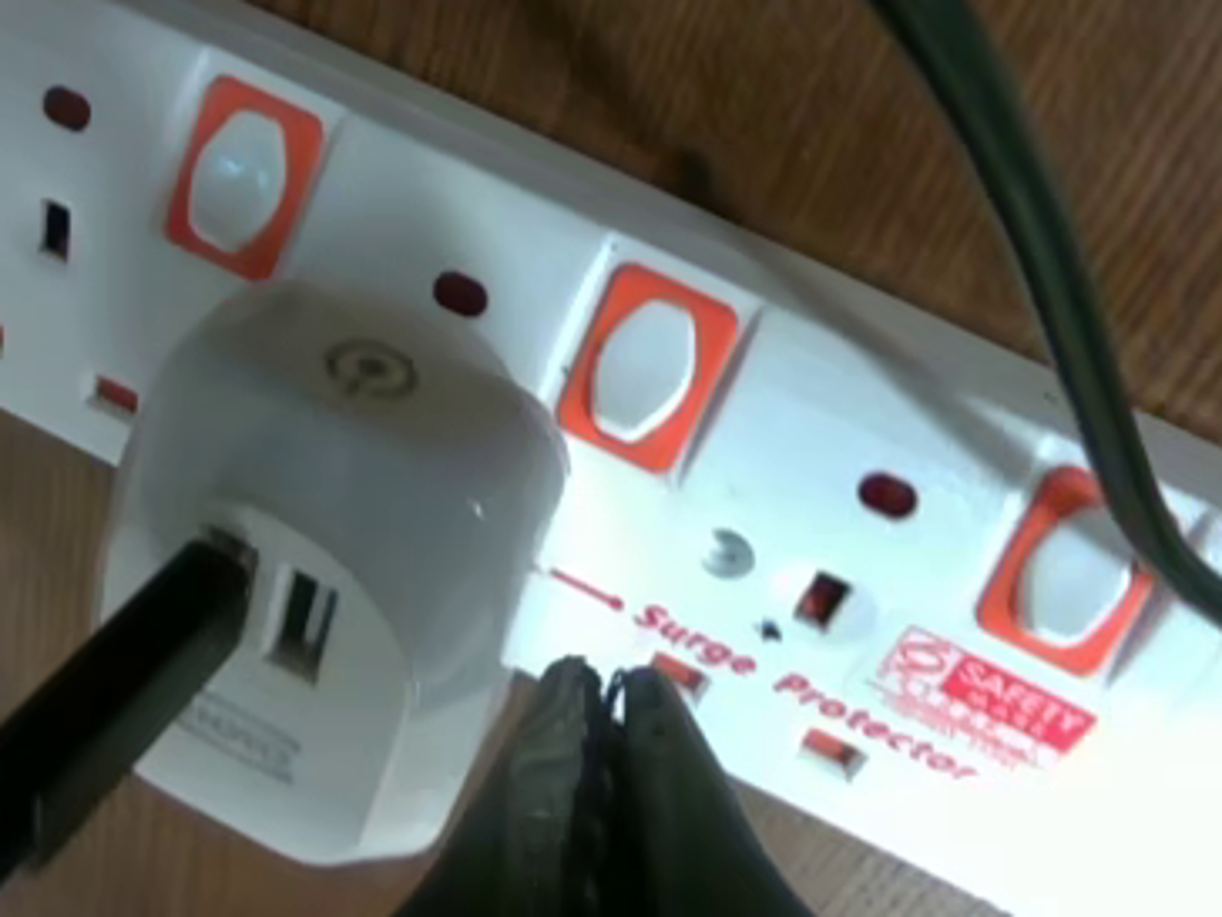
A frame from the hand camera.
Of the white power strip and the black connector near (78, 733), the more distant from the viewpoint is the white power strip.
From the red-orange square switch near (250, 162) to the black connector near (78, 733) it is three inches.
